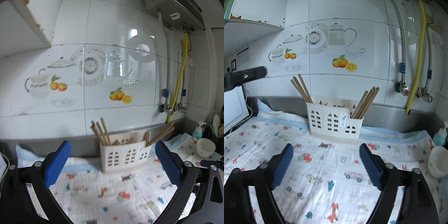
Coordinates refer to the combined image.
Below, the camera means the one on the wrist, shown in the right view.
Is it the spot at pixel [352, 191] or the spot at pixel [410, 144] that's closer to the camera?
Answer:
the spot at pixel [352, 191]
Okay, the spot at pixel [342, 92] versus the spot at pixel [243, 165]: which one's closer to the camera?
Answer:
the spot at pixel [243, 165]
How far off is the spot at pixel [382, 164] from whoever took this picture? In cm, please.
Answer:
7.1 cm
Work out how far the spot at pixel [323, 188] is from the camera's viewpoint. In cm, please.
Answer:
21.4 cm
Check whether the distance from the camera to the spot at pixel [359, 105] is below 71 cm. (Y/N)
Answer:
Y
